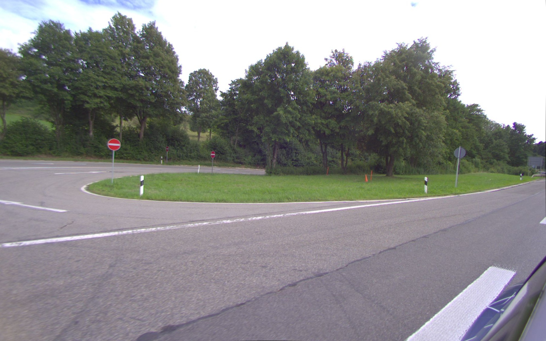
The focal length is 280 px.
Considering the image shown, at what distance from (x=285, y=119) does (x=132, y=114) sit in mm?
27361

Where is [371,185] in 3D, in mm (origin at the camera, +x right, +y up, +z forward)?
(7363, -1280, 20328)

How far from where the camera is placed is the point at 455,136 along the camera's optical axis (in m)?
41.4

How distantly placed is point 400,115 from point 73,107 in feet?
126

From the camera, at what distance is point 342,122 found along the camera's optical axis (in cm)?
3265

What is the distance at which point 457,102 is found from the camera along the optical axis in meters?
42.7

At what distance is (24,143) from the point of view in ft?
101

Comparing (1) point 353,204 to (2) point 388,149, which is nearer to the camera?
(1) point 353,204

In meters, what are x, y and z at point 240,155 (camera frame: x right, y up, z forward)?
(-5.19, 2.03, 50.05)

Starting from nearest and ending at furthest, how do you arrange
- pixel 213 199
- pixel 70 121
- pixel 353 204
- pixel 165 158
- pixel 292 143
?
pixel 353 204 → pixel 213 199 → pixel 70 121 → pixel 165 158 → pixel 292 143

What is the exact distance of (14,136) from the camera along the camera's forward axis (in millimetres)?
30308

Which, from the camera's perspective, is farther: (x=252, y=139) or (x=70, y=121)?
(x=252, y=139)

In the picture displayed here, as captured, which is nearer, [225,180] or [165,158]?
[225,180]

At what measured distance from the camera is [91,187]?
1681 cm

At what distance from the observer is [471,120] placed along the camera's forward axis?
4991 centimetres

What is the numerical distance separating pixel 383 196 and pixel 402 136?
16.1m

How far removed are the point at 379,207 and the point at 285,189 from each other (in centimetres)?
673

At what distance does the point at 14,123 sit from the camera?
101ft

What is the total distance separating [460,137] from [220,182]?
39.8 m

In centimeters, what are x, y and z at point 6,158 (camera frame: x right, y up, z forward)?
(-2598, 85, 2788)

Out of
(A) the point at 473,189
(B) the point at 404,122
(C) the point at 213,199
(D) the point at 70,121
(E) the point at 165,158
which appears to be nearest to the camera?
(C) the point at 213,199

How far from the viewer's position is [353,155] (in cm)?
6612

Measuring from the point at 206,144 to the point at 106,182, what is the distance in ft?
98.8
